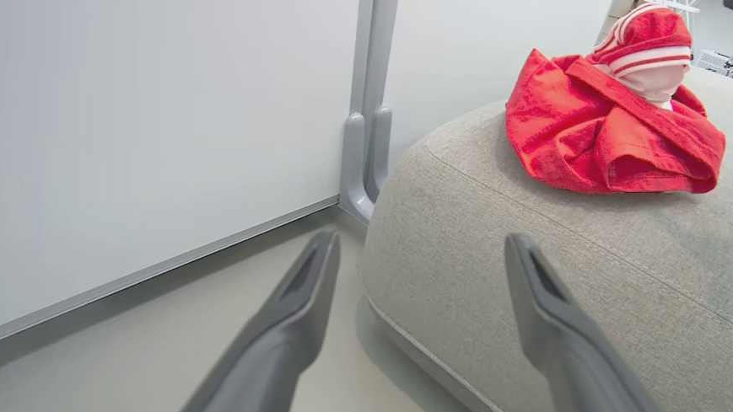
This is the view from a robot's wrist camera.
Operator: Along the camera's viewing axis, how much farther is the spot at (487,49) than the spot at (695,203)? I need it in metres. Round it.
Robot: 0.56
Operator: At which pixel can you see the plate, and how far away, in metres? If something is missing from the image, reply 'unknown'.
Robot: unknown
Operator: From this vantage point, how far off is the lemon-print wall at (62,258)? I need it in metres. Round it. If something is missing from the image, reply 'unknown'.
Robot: unknown
